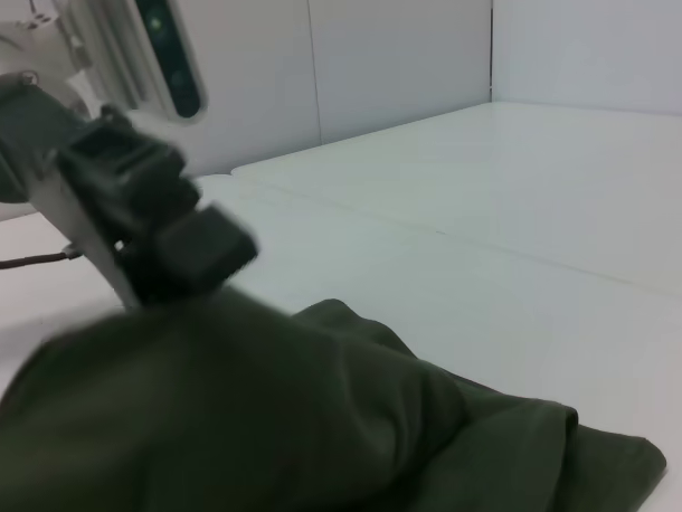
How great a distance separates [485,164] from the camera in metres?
0.874

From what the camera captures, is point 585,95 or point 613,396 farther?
point 585,95

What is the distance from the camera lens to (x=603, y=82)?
1.102 metres

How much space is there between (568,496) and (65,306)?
0.433m

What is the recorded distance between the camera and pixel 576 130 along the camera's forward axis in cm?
101.4

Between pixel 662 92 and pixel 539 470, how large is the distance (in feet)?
2.934

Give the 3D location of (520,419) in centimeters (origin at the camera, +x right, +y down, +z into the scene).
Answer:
(8.9, 8.2, 33.8)

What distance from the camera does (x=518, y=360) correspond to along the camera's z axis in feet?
1.367

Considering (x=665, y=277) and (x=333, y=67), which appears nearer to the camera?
(x=665, y=277)

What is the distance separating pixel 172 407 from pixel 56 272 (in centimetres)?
45.4

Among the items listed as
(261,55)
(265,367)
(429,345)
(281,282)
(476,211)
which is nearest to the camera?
(265,367)

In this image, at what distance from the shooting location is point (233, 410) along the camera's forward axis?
0.250 metres

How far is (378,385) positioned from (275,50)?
800 mm

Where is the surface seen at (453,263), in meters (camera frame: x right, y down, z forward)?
(0.096, 0.006, 0.575)

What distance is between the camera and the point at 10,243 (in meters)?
0.745

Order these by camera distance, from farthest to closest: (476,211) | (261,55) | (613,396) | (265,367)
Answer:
1. (261,55)
2. (476,211)
3. (613,396)
4. (265,367)

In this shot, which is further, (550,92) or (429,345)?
(550,92)

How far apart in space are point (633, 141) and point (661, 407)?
25.39 inches

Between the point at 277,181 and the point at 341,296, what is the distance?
394 millimetres

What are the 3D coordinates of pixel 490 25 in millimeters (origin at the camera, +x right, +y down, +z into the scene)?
(274, -424, 1245)

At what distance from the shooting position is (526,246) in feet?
1.948

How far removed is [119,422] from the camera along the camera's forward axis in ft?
0.801

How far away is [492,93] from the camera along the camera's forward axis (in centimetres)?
129.2
